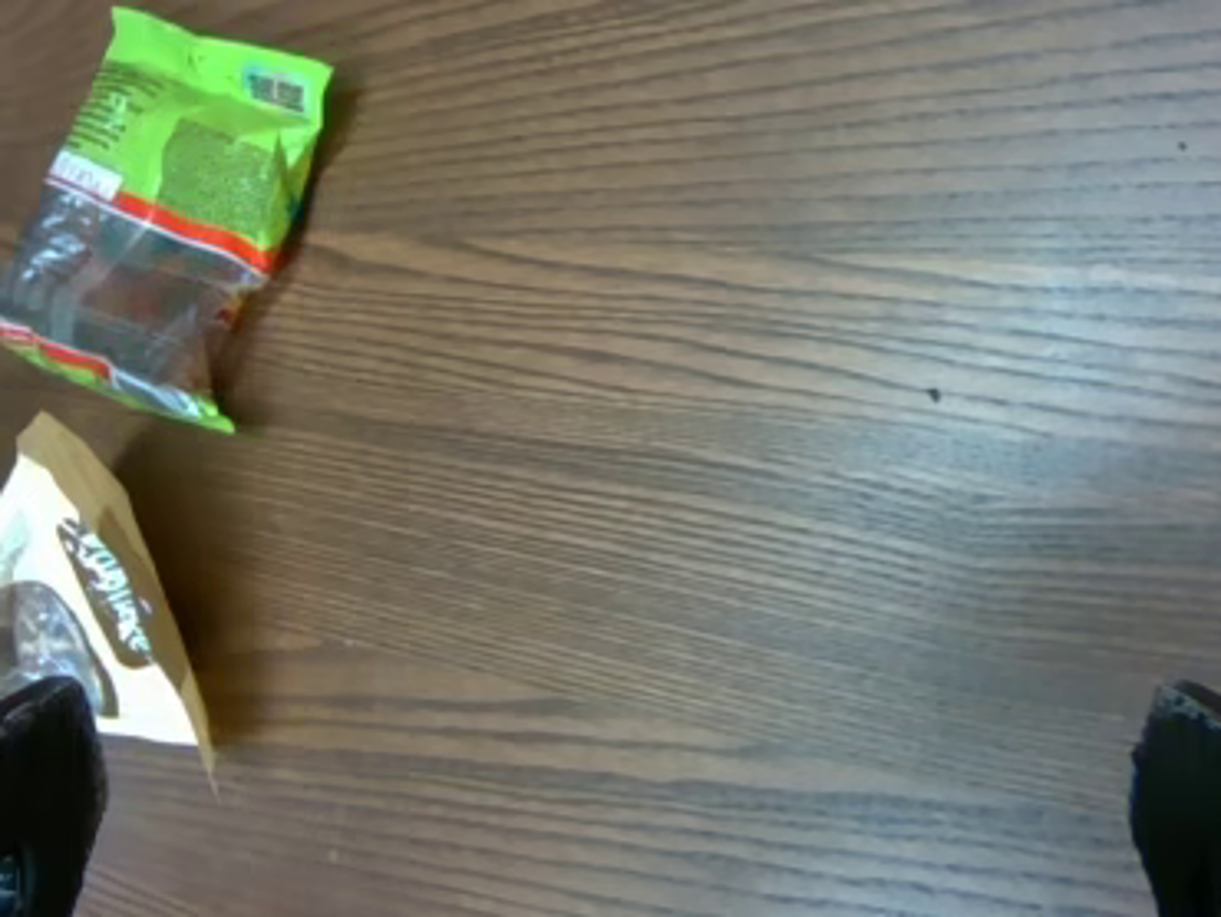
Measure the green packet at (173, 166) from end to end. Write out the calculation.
Actual span ≈ 15.3 cm
Edge pixels: (104, 390), (212, 40)
Span in pixels = √((212 − 104)² + (390 − 40)²) = 366 px
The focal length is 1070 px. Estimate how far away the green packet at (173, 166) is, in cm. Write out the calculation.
Depth = focal length × actual span / span in pixels = 1070 × 15.3 / 366 = 44.7 cm
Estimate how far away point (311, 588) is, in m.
0.433
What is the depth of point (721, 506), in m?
0.367
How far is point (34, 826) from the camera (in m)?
0.085
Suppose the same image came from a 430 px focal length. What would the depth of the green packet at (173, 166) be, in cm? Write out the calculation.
Depth = focal length × actual span / span in pixels = 430 × 15.3 / 366 = 18.0 cm
